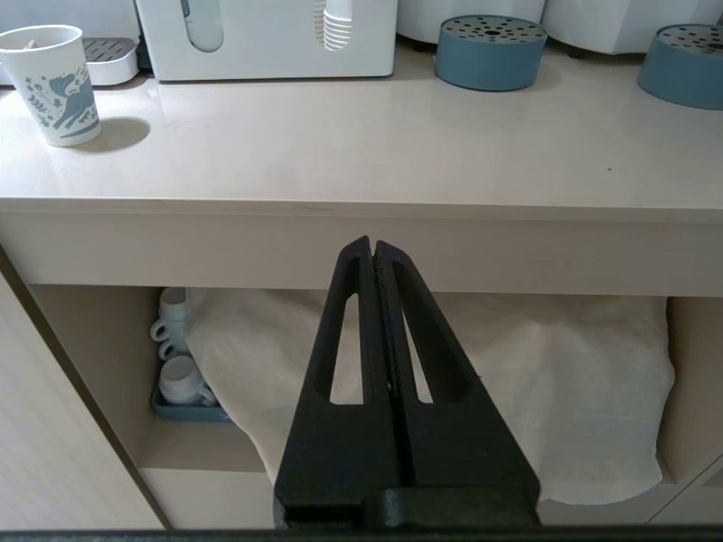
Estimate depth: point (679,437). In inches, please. 28.6 inches from the camera.
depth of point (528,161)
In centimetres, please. Its depth is about 43.9 centimetres.
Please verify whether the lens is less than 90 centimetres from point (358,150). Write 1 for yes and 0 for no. 1
